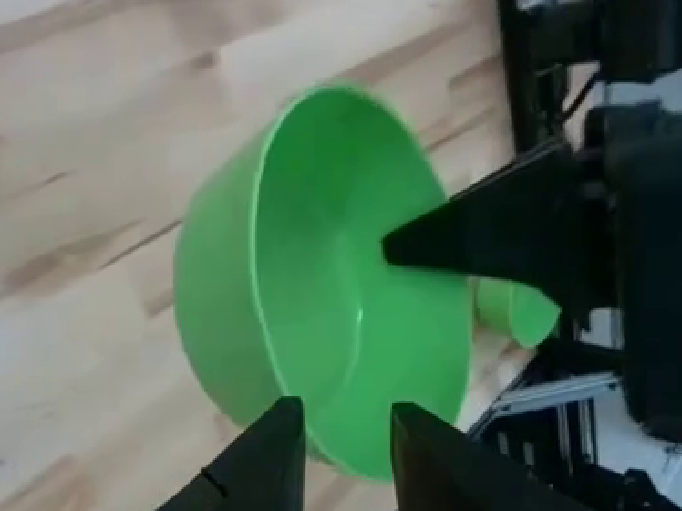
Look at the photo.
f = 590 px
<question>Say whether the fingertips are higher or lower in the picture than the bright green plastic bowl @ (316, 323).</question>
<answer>Lower.</answer>
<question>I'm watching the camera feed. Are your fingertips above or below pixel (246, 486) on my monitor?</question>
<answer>Above.</answer>
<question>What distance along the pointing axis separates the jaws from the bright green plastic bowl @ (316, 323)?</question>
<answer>Roughly 11.7 centimetres.</answer>
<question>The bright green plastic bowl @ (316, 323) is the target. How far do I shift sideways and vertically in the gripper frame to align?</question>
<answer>Left: 0.3 centimetres, down: 2.4 centimetres.</answer>
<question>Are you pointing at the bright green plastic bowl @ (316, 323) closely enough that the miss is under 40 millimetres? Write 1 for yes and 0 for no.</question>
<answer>1</answer>
